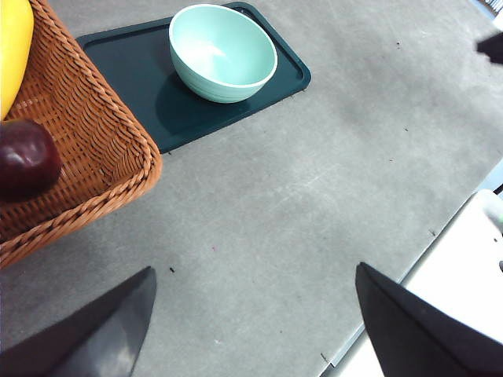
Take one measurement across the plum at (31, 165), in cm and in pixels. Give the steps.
True size ≈ 5.7 cm
Endpoints: (31, 120), (31, 196)
Size in the image = 196 - 120 = 76 px
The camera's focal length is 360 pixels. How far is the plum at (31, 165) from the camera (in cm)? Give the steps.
Distance = focal length * true size / size in the image = 360 * 5.7 / 76 = 27.0 cm
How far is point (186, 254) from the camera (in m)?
0.330
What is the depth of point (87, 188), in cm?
32.1
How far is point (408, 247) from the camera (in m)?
0.424
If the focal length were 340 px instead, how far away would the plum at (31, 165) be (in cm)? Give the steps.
Distance = focal length * true size / size in the image = 340 * 5.7 / 76 = 25.5 cm
